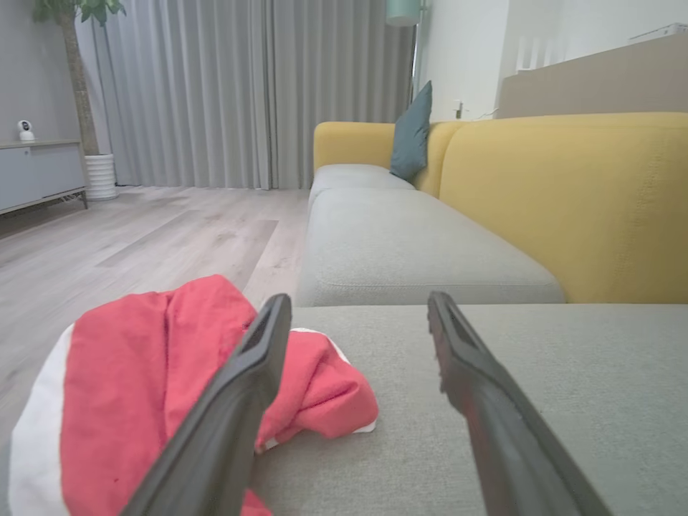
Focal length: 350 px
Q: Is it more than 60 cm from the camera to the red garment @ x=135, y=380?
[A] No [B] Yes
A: [A]
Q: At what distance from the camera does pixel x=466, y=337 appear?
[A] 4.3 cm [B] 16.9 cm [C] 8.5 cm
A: [C]
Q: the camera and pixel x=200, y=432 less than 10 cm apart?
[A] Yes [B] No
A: [A]
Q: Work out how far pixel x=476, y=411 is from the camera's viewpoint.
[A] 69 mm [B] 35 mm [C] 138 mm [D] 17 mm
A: [A]
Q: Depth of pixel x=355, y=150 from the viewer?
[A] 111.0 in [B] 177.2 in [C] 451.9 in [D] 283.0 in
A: [A]
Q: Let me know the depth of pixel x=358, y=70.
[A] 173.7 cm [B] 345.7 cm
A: [B]
